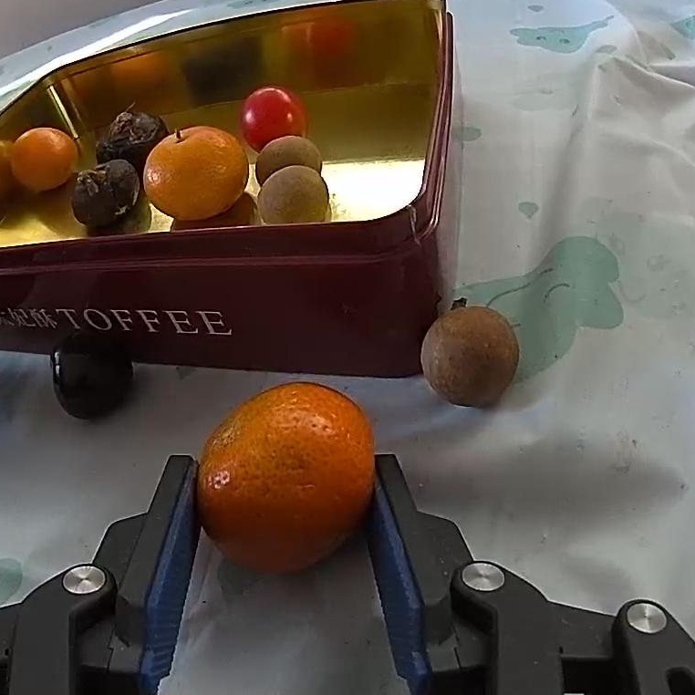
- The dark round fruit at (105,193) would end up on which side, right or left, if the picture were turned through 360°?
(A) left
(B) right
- A
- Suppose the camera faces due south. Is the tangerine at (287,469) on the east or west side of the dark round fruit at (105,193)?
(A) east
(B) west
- B
